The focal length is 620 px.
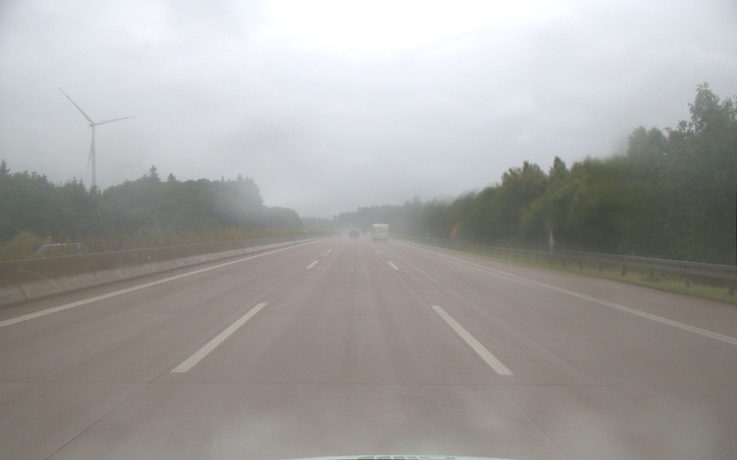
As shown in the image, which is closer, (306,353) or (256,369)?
(256,369)

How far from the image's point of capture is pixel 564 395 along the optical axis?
18.5ft

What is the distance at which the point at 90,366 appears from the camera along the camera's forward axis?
22.4 feet

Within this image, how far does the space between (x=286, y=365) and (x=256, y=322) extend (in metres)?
3.41

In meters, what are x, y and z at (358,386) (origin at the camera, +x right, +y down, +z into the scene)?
(-0.16, 1.49, 6.01)

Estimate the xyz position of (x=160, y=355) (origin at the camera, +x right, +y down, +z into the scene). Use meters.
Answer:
(-2.56, 1.47, 7.39)

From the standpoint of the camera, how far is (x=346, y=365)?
701 cm

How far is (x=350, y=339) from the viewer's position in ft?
27.9

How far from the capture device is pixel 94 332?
353 inches

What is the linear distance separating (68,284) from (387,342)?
8784mm

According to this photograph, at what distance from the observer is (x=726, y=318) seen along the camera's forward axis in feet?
36.4

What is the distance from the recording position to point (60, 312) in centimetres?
1091

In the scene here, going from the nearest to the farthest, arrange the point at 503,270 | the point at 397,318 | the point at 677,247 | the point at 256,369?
the point at 256,369
the point at 397,318
the point at 503,270
the point at 677,247

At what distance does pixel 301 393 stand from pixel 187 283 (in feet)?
38.8

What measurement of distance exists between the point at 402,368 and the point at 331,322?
3663 mm

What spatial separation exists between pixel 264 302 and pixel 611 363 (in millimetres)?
7691

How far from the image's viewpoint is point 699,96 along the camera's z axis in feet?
169

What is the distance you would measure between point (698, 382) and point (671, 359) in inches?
46.0

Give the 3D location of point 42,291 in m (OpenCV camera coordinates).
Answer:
(-6.81, 1.28, 12.72)

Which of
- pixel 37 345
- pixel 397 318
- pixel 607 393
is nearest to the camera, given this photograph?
pixel 607 393

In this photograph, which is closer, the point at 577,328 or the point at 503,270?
the point at 577,328

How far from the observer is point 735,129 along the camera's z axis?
41.2 metres

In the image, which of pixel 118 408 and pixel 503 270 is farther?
pixel 503 270
